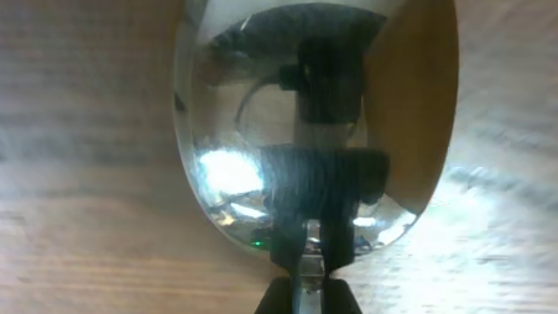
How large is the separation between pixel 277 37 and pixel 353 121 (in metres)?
0.020

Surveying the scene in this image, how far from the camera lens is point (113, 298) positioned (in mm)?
110

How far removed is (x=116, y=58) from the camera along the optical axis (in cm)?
7.8

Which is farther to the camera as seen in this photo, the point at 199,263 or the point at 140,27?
the point at 199,263

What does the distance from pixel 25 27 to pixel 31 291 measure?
71 millimetres

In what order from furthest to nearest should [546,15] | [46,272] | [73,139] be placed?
[46,272], [73,139], [546,15]

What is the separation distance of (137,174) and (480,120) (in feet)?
0.240

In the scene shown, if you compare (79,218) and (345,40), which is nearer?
(345,40)

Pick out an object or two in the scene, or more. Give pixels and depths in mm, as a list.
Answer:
- spoon (316,77): 70 mm

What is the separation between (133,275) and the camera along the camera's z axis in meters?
0.105

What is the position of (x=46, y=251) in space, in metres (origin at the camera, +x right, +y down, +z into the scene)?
(-0.058, 0.024, 0.104)

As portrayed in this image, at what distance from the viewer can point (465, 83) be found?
0.075 meters

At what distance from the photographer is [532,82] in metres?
0.073

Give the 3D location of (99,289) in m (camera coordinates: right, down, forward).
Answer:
(-0.047, 0.035, 0.109)

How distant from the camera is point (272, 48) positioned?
2.72 inches

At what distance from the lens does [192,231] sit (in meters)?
0.097

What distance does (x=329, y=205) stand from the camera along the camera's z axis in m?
0.079
